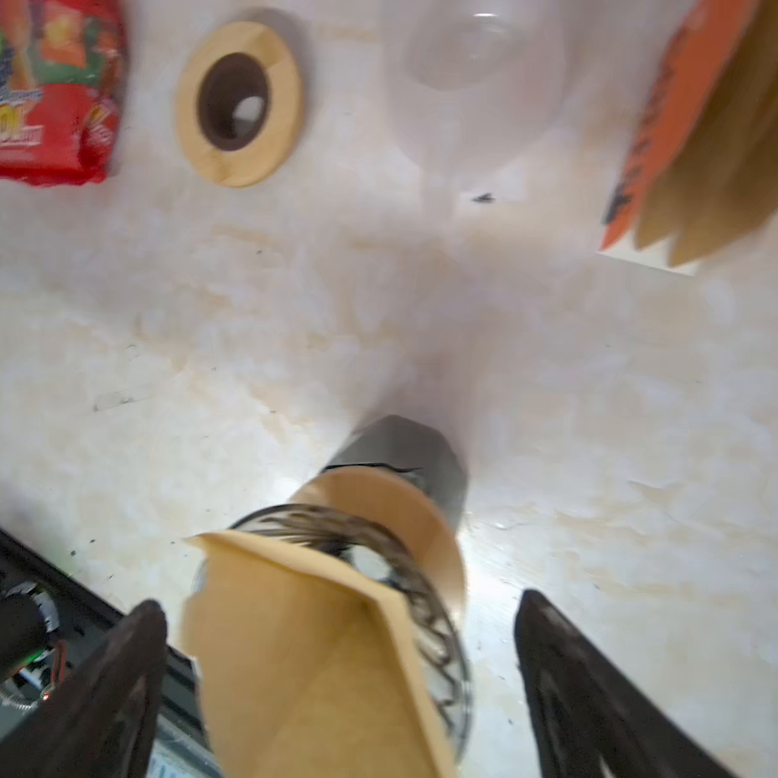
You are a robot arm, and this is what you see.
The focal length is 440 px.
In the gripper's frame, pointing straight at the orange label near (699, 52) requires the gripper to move up.
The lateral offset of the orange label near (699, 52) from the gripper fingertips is 6.2 inches to the right.
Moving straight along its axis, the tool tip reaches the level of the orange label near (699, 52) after 6.3 inches.
